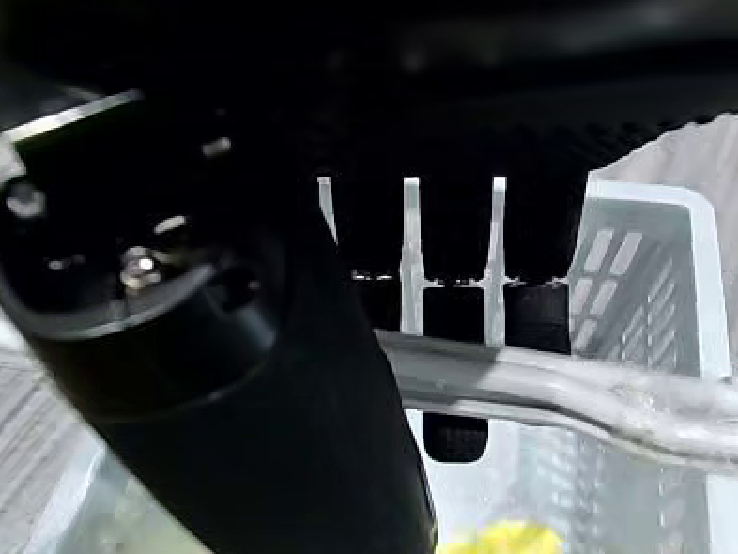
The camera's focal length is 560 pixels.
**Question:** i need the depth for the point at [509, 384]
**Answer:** 10.2 cm.

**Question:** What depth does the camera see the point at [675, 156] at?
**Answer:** 85.0 cm.

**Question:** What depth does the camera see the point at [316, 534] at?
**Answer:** 6.1 cm.

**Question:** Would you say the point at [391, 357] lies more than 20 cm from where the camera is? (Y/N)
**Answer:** N.

